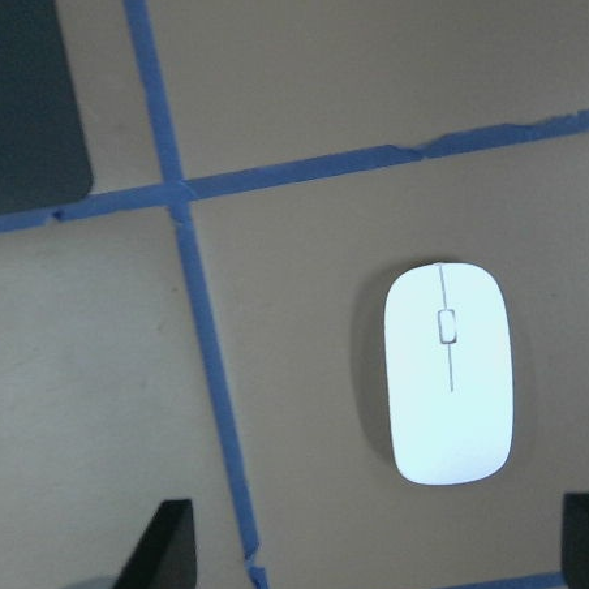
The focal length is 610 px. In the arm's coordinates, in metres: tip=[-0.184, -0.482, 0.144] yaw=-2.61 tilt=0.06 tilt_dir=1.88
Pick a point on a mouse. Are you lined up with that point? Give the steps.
Mouse: pixel (447, 326)
Going straight down, the gripper lands at: (358, 354)
Error right in the image ≈ 0.042 m
Error up in the image ≈ 0.018 m
Image right, in the arm's axes = (cos(yaw), sin(yaw)) = (cos(-2.61), sin(-2.61)) = (-0.862, -0.507)
Image up, in the arm's axes = (-sin(yaw), cos(yaw)) = (0.507, -0.862)
Move = error right × image right + error up × image up = 0.042 × (-0.862, -0.507) + 0.018 × (0.507, -0.862) = (-0.027, -0.037) m
Target = tip + move = (-0.184, -0.482) + (-0.027, -0.037) = (-0.211, -0.519) m
Length of the move = √((-0.027)² + (-0.037)²) = 0.046 m
Lined up (within 0.02 m)? 0.046 ≥ 0.02, so no
